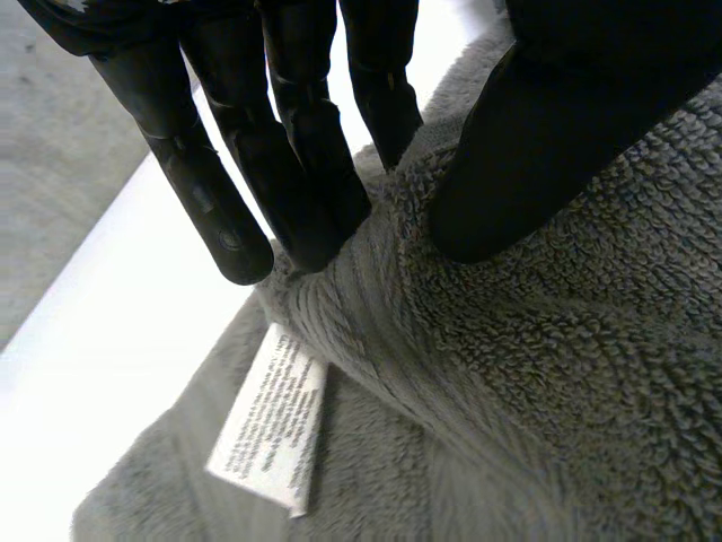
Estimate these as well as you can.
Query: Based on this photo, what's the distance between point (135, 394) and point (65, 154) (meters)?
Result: I get 0.448m.
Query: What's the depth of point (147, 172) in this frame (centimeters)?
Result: Estimated at 55.6cm.
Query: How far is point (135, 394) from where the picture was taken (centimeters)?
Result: That's 25.2cm.
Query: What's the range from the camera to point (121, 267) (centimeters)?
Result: Roughly 39.9cm.
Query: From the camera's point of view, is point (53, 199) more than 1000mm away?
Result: no
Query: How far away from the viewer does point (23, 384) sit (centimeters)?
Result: 39.7cm, roughly.
